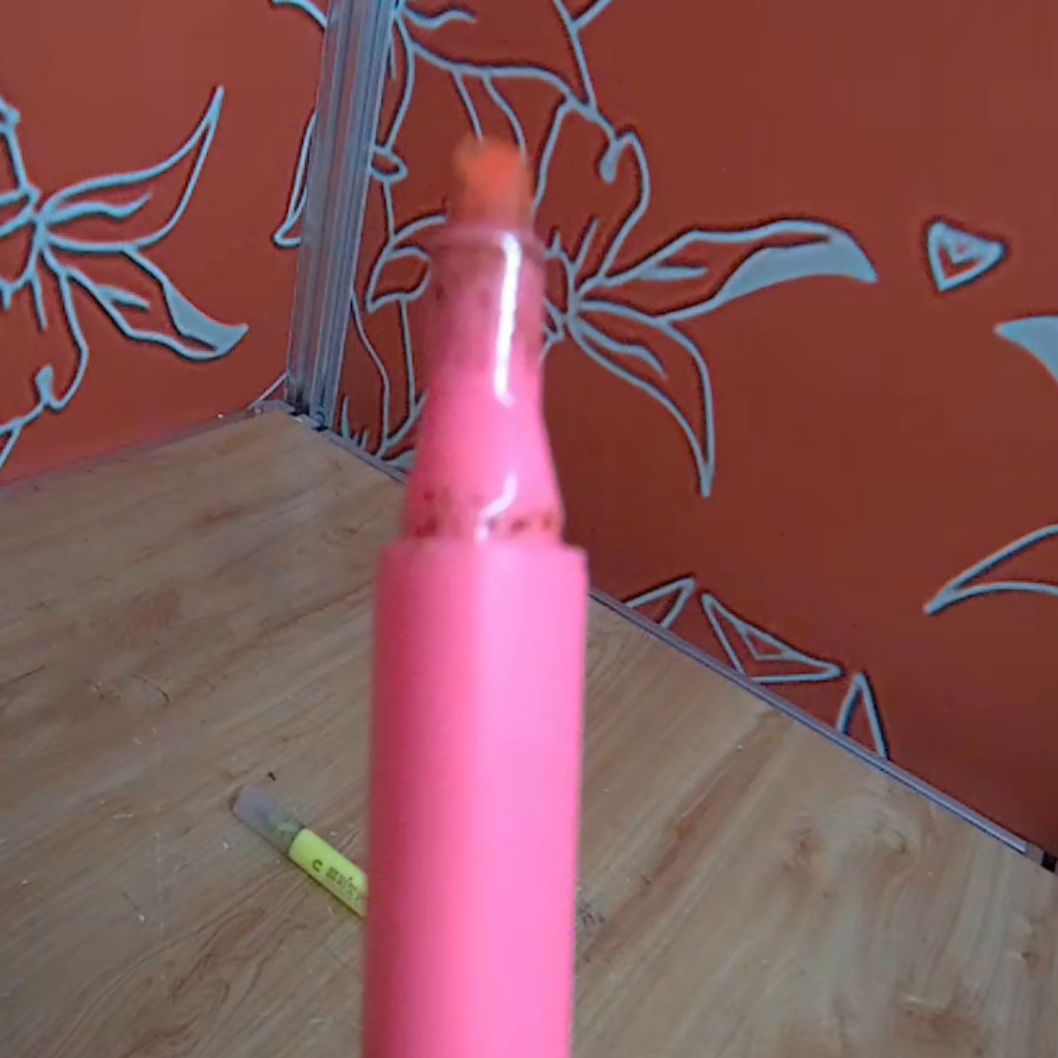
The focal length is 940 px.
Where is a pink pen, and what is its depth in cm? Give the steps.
Position in the image: (477, 629)
Edge pixels: (369, 833), (576, 841)
Span in the image = √((576 − 369)² + (841 − 833)²) = 207 px
Actual span ≈ 1.5 cm
Distance from the camera = focal length × actual span / span in the image = 940 × 1.5 / 207 = 6.8 cm
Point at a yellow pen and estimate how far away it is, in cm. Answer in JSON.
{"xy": [255, 809], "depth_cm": 44.3}
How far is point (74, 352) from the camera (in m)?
0.642
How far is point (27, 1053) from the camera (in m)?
0.344
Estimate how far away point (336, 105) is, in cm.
71.1
